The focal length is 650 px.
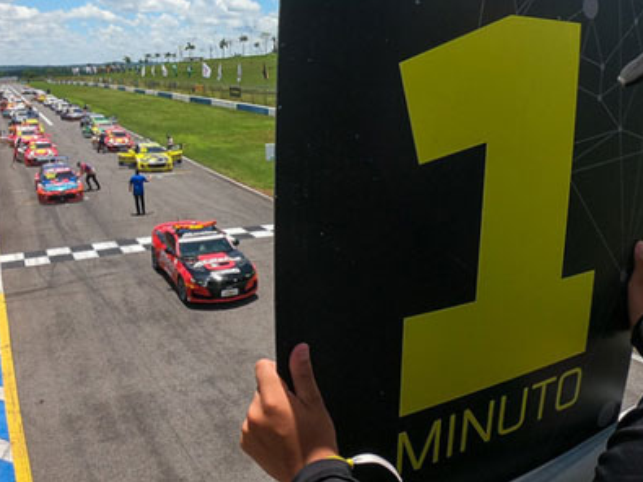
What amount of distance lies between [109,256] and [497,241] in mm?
16749

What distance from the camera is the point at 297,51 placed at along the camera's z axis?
4.54 feet

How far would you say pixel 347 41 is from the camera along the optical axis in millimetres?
1437

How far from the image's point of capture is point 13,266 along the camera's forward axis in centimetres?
1650

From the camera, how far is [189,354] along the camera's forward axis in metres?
11.2

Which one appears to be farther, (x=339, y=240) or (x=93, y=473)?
(x=93, y=473)

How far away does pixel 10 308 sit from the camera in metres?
13.5

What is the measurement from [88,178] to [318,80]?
26.8 m

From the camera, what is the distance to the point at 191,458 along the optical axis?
7974 millimetres

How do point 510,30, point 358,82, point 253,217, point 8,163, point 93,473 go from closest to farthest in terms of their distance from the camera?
point 358,82, point 510,30, point 93,473, point 253,217, point 8,163

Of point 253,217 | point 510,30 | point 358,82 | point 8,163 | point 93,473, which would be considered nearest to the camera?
point 358,82

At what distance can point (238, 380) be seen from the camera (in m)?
10.1

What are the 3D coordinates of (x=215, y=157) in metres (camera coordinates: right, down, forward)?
(-5.66, -4.45, 34.75)

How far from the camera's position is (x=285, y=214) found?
1.45 m

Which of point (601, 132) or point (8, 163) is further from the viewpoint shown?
point (8, 163)

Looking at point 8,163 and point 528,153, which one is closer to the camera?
point 528,153

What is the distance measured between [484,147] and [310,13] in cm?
62

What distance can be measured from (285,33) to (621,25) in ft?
4.06

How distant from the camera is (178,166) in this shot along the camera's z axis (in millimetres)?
32288

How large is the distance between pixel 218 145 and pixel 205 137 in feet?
15.7

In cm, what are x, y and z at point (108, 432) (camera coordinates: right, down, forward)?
(-289, 259, 859)

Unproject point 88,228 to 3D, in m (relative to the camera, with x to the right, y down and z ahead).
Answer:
(-7.41, -0.38, 20.51)

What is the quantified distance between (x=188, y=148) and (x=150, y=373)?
96.5ft
